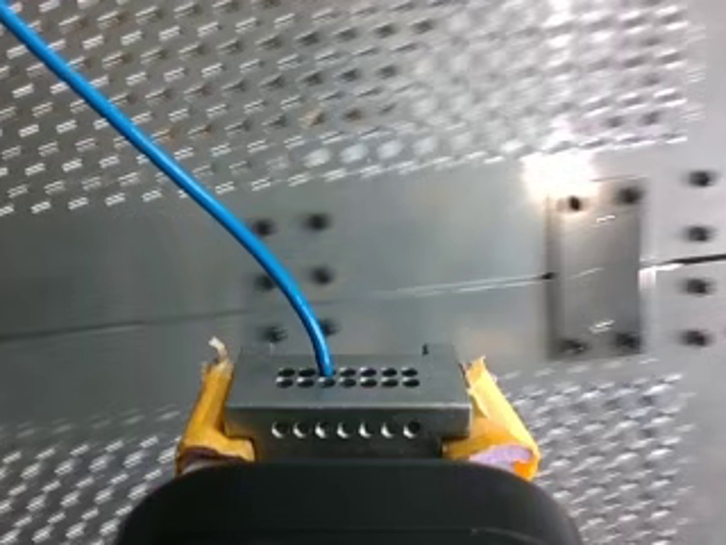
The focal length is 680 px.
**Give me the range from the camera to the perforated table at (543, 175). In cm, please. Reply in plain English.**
Depth: 38.0 centimeters.

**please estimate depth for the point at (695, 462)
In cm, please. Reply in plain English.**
It's about 41.4 centimeters away.

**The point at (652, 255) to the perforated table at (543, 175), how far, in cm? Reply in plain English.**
About 7.7 centimeters, straight-line.

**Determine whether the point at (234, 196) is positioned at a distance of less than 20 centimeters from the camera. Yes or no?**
No.

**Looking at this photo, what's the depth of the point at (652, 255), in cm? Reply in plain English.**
The depth is 39.0 centimeters.

